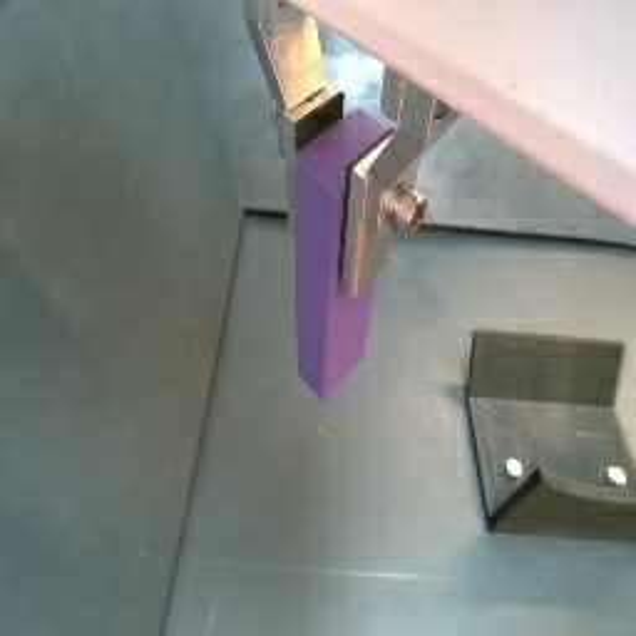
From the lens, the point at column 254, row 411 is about 31 cm away.
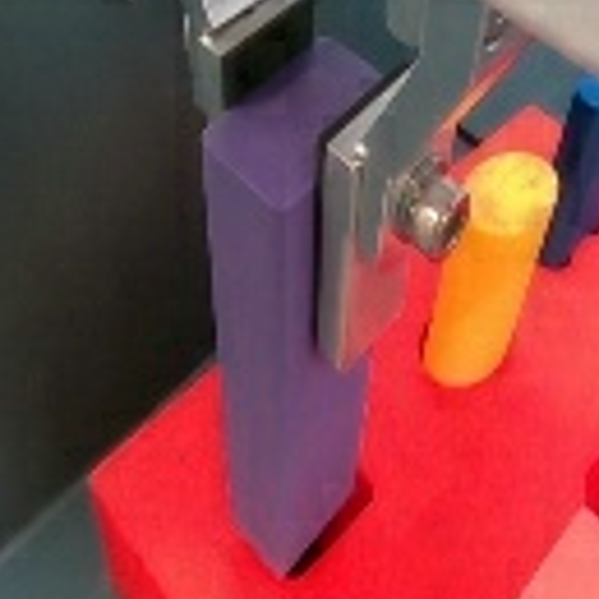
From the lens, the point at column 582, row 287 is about 27 cm away.
